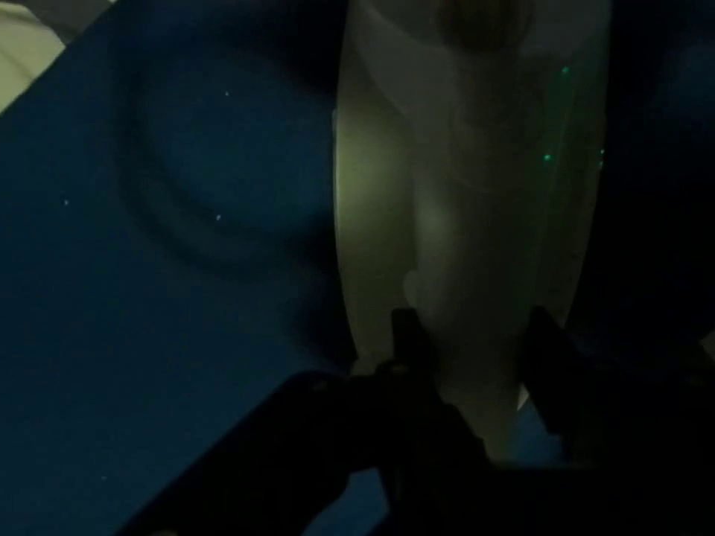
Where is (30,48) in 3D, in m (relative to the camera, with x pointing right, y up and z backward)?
(-0.192, 0.129, -0.327)

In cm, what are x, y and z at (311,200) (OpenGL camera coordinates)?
(-2.4, 3.5, -28.7)

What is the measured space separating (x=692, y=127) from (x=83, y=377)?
382mm

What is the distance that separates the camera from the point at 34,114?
12.17 inches

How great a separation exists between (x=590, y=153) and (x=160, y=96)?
21.6 centimetres

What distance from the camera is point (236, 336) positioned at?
0.33 meters

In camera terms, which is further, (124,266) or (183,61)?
(124,266)

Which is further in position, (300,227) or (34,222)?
(34,222)

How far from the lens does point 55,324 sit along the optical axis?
359mm

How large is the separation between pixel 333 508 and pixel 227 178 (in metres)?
0.21

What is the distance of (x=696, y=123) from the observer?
0.793ft

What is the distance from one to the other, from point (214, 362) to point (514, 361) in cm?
22.5

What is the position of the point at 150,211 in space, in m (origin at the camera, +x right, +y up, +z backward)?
(-0.117, 0.032, -0.313)

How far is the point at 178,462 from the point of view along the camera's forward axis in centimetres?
37.4

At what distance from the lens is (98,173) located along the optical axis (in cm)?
31.3

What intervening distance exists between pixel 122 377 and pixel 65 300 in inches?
2.40

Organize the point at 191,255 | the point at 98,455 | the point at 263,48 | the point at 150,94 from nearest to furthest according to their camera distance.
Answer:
the point at 263,48 < the point at 150,94 < the point at 191,255 < the point at 98,455

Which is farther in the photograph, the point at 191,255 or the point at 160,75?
the point at 191,255

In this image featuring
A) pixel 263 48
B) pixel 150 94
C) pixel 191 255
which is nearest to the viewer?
pixel 263 48

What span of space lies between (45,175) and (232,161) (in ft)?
0.39

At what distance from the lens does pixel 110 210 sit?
12.58 inches

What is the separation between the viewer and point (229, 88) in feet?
0.91

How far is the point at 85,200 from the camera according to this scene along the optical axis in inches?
12.65
